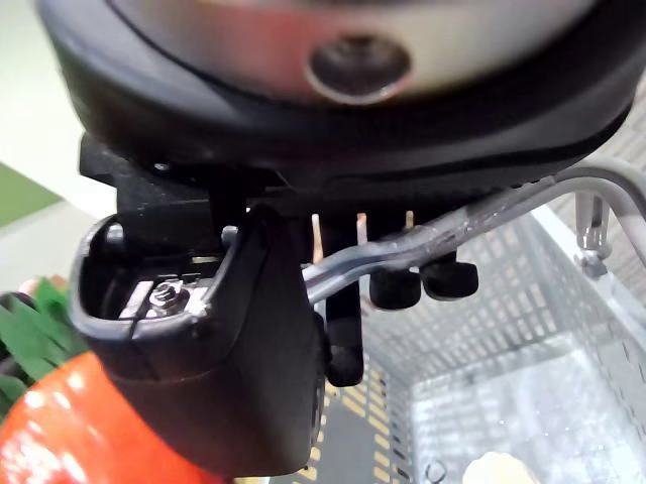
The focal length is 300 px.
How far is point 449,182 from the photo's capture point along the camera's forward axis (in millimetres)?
63

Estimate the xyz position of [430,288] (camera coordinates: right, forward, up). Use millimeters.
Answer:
(43, 129, -18)

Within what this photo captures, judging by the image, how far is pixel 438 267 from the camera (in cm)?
12.3

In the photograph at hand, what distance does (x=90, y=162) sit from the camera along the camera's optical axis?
6.2 centimetres

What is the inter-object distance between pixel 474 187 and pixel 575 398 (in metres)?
0.315

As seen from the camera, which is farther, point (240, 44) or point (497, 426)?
point (497, 426)

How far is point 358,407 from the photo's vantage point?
1.067ft

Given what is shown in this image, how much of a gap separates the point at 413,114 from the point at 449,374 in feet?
1.281

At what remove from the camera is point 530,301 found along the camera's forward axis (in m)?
0.314

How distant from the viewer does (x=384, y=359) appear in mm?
383

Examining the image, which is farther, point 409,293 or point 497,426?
point 497,426

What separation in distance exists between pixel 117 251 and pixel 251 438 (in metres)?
0.047

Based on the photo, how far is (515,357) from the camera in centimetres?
33.3

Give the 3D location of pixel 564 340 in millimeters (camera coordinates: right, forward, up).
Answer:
(238, 308, -95)

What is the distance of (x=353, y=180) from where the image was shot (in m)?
0.058

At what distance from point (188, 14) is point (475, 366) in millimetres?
408

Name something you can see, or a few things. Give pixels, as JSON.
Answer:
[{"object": "wire handle", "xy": [454, 227]}]

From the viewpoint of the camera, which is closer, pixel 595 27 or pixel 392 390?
pixel 595 27
